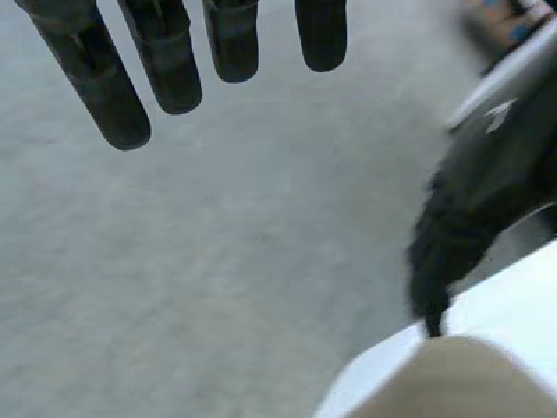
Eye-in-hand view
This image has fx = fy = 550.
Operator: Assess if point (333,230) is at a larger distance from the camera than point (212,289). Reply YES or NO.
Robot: YES.
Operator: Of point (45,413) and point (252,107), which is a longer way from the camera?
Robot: Point (252,107).
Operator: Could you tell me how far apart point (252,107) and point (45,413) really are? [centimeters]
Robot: 74.5 centimeters.
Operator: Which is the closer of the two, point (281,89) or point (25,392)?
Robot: Point (25,392).
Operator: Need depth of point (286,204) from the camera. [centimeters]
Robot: 110.2 centimeters.
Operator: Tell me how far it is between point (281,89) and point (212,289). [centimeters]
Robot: 58.6 centimeters.
